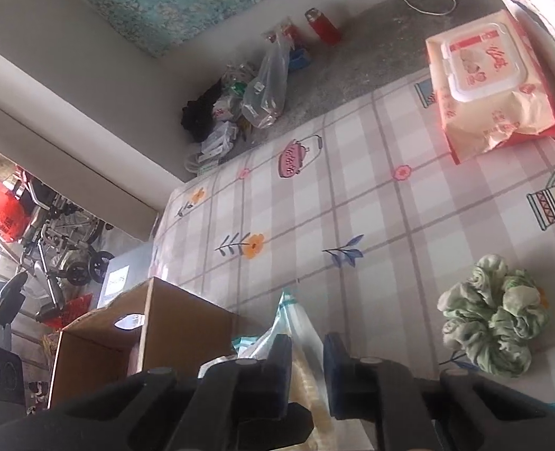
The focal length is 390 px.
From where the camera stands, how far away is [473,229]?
32.2cm

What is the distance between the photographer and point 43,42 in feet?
4.369

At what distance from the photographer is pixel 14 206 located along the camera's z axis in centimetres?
186.1

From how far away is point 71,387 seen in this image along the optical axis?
523 millimetres

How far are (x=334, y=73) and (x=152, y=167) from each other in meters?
0.885

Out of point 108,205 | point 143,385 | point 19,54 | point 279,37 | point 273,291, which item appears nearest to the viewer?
point 143,385

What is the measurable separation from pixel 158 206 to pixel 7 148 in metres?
0.817

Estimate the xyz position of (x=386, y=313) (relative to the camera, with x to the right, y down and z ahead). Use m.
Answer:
(0.098, 0.080, 0.344)

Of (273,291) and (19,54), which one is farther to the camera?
(19,54)

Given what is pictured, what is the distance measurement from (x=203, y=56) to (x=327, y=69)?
2.175 ft

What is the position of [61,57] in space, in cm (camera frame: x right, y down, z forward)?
(-92.3, -72.1, 139.7)

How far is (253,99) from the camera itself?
1620mm

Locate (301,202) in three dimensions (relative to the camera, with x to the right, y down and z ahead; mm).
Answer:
(30, -29, 497)

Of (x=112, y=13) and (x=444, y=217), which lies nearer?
(x=444, y=217)

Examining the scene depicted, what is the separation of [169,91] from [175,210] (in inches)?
53.94

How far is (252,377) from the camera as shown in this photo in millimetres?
92

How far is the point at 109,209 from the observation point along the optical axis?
176.5cm

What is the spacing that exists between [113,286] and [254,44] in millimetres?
1387

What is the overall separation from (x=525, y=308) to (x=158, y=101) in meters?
1.874

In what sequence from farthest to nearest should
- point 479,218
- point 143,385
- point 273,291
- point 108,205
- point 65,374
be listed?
1. point 108,205
2. point 65,374
3. point 273,291
4. point 479,218
5. point 143,385

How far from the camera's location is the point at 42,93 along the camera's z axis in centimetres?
133.5

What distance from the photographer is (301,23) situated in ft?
5.498

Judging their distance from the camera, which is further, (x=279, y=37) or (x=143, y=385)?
(x=279, y=37)
